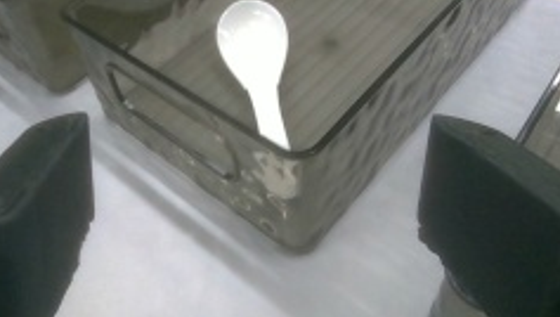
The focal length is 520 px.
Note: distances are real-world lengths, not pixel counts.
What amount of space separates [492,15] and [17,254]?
0.29 meters

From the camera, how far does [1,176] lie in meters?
0.07

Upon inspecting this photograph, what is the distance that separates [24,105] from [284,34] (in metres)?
0.17

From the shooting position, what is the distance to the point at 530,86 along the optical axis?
0.991 ft

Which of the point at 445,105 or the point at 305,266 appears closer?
the point at 305,266

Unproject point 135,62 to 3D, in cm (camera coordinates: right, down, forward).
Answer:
(-6.2, -4.1, 21.2)

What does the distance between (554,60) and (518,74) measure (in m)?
0.03

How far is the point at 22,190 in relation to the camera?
6.6 cm

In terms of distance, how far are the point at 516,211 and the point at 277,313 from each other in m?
0.16

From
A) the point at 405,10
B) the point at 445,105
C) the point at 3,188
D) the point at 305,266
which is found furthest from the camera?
the point at 405,10

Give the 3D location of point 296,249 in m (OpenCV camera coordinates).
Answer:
(0.006, 0.040, 0.238)

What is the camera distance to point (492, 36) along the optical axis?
0.32 meters

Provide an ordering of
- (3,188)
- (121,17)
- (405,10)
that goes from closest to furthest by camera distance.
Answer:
(3,188), (121,17), (405,10)

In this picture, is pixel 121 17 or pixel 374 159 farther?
pixel 121 17

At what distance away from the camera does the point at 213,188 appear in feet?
0.82

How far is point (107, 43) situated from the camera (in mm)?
220

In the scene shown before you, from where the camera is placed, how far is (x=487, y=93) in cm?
29.9

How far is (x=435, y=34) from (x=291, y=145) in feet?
0.30

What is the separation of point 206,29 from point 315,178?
0.18 m

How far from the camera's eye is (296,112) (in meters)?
0.29

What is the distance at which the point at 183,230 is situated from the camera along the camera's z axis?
250mm

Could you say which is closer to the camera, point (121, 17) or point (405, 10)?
point (121, 17)

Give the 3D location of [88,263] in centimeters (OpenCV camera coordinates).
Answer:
(-9.1, 5.0, 24.0)
